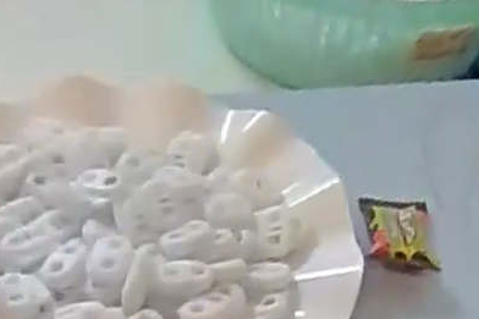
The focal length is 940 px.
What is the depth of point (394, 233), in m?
0.40
